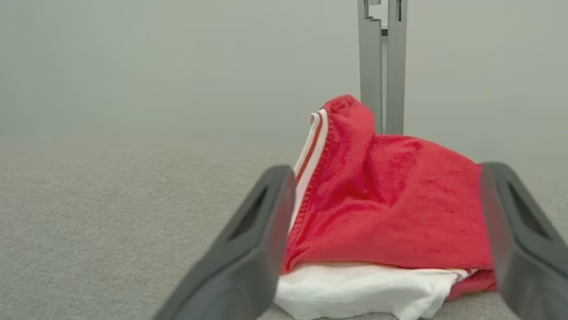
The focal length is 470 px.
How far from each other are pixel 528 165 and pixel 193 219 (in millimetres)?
586

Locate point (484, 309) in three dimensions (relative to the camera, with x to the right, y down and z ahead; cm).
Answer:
(12.7, 9.6, 28.4)

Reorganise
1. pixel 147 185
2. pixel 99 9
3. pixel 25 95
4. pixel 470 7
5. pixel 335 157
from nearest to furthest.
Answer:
1. pixel 335 157
2. pixel 147 185
3. pixel 470 7
4. pixel 99 9
5. pixel 25 95

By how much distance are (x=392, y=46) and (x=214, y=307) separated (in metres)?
0.736

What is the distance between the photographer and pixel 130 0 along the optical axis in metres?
0.915

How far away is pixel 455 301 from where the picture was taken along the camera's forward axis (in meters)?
0.293

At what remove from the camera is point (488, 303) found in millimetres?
287

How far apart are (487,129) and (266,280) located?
2.447ft

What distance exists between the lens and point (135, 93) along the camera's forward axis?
100.3 cm

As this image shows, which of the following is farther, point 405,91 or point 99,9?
point 99,9

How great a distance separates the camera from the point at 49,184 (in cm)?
52.1

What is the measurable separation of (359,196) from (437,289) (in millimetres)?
88

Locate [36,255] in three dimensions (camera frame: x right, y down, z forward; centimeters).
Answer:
(-18.9, 7.3, 40.2)

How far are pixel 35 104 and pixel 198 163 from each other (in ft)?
2.488

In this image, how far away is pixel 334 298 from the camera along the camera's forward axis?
0.288m

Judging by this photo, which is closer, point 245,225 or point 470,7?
point 245,225

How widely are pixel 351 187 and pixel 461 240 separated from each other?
86mm

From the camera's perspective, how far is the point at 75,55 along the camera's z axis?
1.023 meters

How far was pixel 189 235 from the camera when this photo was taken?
0.398 meters

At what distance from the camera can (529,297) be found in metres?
0.075

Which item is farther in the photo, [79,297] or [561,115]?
[561,115]

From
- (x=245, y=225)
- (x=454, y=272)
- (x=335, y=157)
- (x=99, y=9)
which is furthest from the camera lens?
(x=99, y=9)

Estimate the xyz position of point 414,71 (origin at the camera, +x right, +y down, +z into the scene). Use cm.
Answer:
(21.9, -14.8, 75.7)
